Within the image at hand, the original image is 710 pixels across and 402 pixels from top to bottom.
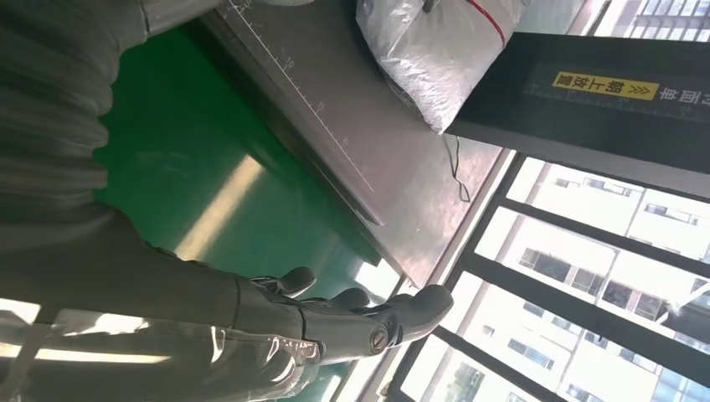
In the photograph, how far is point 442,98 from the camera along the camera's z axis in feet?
1.11

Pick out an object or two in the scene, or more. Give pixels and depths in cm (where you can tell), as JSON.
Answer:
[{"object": "pillar", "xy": [603, 110]}, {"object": "belt", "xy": [184, 167]}, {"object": "package", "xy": [434, 41], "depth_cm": 29.6}]

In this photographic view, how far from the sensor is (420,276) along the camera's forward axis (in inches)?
26.18

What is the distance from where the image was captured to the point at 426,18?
0.928 ft

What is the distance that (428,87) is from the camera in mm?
326

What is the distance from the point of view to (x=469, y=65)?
332mm

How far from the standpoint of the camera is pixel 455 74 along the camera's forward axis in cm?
32.7
